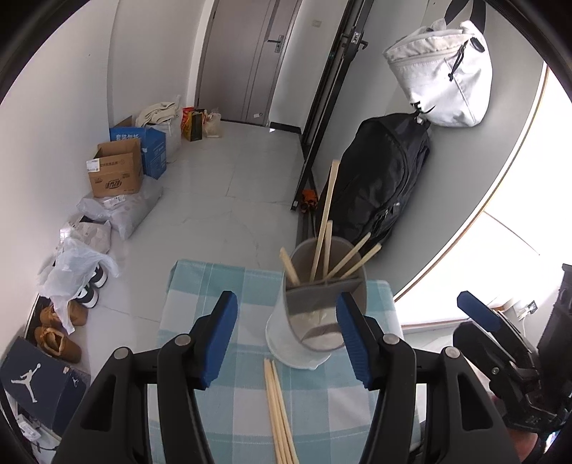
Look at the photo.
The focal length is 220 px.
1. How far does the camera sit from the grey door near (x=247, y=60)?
approximately 64.5 inches
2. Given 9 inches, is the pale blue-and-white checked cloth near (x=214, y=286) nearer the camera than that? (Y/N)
N
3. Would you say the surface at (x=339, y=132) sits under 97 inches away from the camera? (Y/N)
Y
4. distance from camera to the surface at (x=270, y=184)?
approximately 54.9 inches
